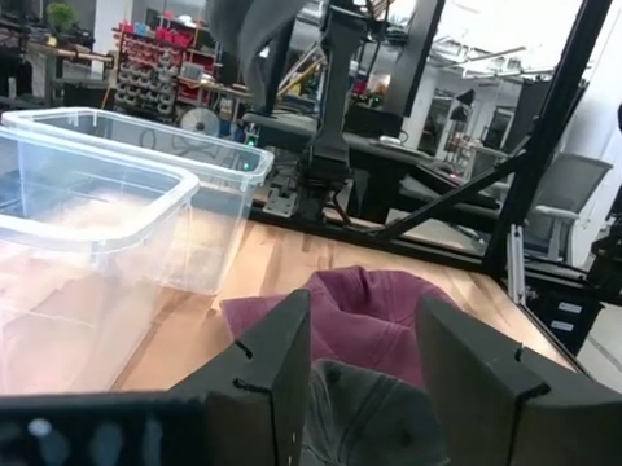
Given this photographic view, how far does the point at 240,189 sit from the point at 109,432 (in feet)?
1.533

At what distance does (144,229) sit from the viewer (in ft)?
0.848

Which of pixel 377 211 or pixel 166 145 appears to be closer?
pixel 166 145

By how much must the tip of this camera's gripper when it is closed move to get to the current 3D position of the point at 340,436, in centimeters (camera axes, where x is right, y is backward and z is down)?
(0.6, -19.5, 12.9)

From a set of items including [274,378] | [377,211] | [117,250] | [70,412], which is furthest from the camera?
[377,211]

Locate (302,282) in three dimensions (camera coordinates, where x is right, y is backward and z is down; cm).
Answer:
(-1.2, -64.0, 7.6)

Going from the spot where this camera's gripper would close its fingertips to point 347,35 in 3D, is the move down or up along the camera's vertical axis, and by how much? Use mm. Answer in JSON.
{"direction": "up", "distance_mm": 358}

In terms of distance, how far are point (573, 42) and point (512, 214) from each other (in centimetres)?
31.6

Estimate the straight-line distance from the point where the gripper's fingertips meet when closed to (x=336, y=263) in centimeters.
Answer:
64.0

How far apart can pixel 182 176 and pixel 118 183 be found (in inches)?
3.14

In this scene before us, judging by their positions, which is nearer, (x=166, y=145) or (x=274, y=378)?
(x=274, y=378)

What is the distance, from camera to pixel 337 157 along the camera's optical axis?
0.746m

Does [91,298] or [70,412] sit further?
[91,298]

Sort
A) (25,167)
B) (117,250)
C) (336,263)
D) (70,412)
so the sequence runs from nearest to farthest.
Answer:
(70,412), (117,250), (25,167), (336,263)

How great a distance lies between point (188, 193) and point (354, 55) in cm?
50.9

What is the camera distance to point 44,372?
26.4 cm

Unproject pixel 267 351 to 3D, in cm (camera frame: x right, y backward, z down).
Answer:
(-0.7, -7.3, 2.0)

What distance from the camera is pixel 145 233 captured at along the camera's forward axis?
0.262m

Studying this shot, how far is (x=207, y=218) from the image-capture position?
0.504 meters

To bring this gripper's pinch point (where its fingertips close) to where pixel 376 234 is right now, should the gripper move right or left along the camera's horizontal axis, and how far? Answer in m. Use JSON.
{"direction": "right", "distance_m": 0.122}

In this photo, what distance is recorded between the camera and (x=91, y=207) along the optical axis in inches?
17.46

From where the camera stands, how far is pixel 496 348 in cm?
7.3

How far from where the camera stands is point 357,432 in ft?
1.013

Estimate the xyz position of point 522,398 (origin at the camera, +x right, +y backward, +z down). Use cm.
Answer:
(3.1, -5.9, 2.4)

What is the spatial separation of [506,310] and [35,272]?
27.57 inches

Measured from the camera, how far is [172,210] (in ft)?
1.013

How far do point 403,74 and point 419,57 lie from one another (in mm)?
91
